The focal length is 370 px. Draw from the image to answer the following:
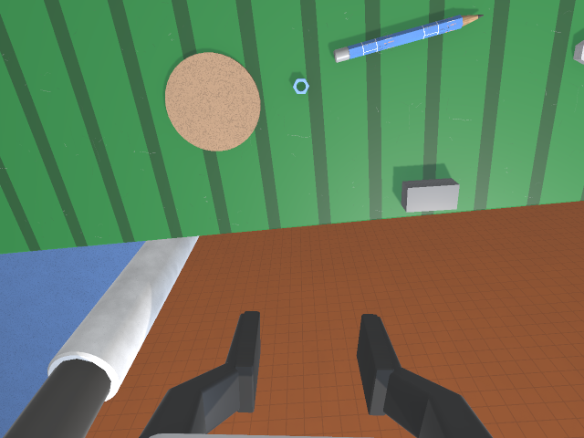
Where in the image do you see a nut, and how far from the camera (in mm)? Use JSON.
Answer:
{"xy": [300, 91], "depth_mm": 338}

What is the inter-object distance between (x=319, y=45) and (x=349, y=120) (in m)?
0.072

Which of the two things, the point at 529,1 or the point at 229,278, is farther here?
the point at 229,278

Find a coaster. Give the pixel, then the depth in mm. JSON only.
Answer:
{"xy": [213, 101], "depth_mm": 346}

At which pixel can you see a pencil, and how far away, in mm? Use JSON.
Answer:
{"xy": [403, 36], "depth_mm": 316}

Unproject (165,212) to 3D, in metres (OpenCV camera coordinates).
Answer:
(-0.135, -0.007, 0.397)

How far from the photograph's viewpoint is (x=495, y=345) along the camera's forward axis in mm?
657

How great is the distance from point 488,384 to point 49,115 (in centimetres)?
69.0

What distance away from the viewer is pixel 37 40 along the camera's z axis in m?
0.330

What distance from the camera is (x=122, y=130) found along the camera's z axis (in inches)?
14.23

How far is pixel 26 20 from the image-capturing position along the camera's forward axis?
0.323 meters

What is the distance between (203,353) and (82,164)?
46.4 centimetres

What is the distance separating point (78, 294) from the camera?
1.516 meters

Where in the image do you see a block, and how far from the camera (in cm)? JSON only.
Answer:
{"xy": [430, 194], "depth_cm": 36.3}

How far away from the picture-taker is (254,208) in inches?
15.50

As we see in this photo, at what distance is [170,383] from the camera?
0.657m

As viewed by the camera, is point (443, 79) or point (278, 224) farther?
point (278, 224)

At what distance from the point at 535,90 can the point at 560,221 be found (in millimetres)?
881

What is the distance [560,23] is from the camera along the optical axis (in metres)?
0.319

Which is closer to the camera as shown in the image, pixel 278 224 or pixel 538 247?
pixel 278 224

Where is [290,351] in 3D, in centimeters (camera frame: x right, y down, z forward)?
(-0.3, 24.8, 69.6)
